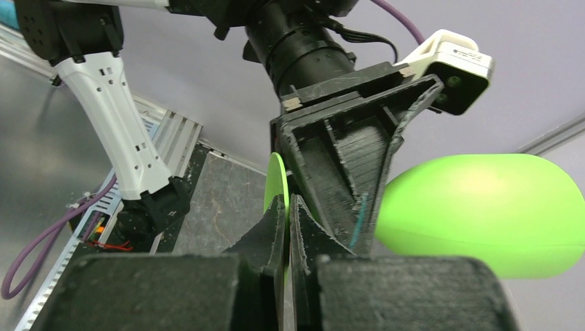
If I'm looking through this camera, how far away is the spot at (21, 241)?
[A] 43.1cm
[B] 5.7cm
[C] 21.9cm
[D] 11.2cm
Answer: [A]
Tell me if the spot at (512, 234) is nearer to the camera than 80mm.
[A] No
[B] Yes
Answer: [A]
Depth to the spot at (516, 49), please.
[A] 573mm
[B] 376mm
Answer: [A]
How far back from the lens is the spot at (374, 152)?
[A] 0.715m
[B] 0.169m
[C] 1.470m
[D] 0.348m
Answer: [B]
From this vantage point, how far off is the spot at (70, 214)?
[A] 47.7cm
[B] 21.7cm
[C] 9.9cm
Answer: [A]
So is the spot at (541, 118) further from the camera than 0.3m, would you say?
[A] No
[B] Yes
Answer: [B]
